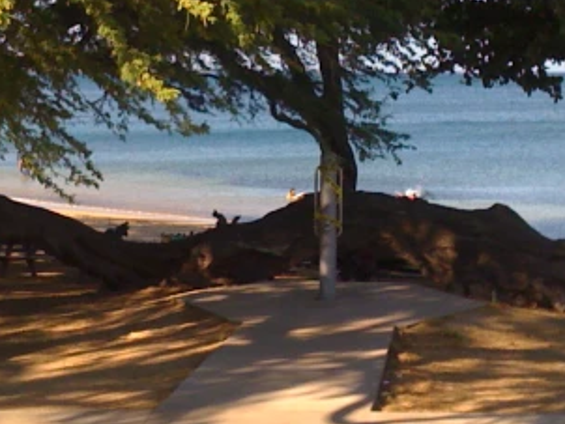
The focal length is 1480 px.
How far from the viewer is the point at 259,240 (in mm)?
17619

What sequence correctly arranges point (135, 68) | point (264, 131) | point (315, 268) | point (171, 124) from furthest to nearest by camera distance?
point (264, 131) > point (315, 268) > point (171, 124) > point (135, 68)

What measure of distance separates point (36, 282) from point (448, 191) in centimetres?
3218

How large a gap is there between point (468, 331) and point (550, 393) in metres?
2.59

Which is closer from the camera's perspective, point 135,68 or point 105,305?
point 135,68

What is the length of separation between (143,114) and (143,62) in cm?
286

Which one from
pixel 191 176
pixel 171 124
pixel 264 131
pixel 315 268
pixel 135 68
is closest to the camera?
pixel 135 68

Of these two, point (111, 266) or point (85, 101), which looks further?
point (111, 266)

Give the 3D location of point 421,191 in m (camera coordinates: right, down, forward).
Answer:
(4.37, -0.66, 46.81)

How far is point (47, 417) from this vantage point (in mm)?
10709

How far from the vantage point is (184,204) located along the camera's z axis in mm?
44542

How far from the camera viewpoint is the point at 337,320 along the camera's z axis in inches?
578

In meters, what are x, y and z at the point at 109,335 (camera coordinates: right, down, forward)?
(-1.74, 1.24, 14.90)

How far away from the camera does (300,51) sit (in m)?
16.7

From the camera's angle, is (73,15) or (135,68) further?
(73,15)

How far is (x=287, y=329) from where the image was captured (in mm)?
14155

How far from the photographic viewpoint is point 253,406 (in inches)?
435

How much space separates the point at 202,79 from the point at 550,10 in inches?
348

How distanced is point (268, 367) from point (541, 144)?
199 ft

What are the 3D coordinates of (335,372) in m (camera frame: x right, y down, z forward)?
(0.43, 1.31, 12.18)

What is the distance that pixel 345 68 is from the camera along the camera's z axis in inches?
694

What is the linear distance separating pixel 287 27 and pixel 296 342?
3.35m

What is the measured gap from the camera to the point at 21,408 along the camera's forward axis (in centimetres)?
1110
